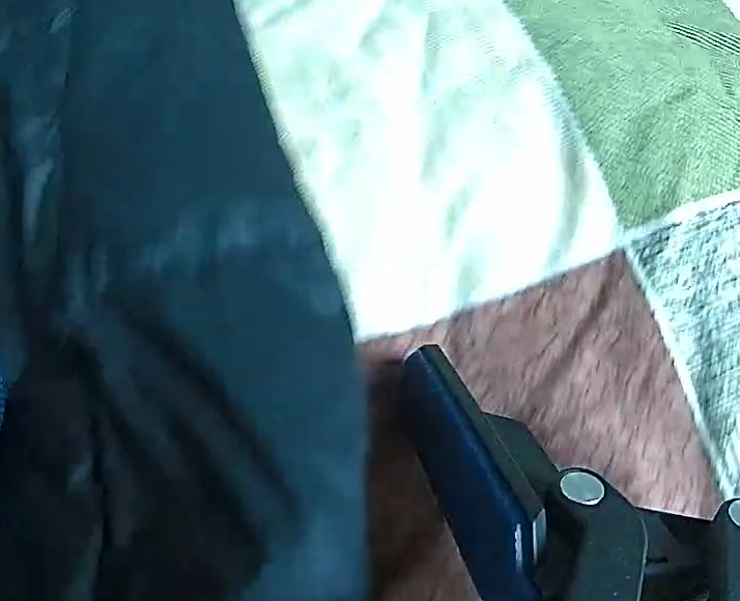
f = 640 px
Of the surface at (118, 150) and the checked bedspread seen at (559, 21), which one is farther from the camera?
the checked bedspread seen at (559, 21)
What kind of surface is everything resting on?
Things are resting on a patchwork fabric cover, perhaps a quilt or bedspread.
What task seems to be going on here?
It looks like the gripper is being used to handle or fold a piece of cloth, though the exact task isn't clear.
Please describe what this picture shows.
A dark piece of fabric lies on the left over a patchwork cloth with pale, green, reddish-brown and grey sections, and a black gripper with a dark blue pad reaches in from the lower right.
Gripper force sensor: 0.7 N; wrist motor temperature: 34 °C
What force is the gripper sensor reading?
The gripper force sensor reads 0.7 N.
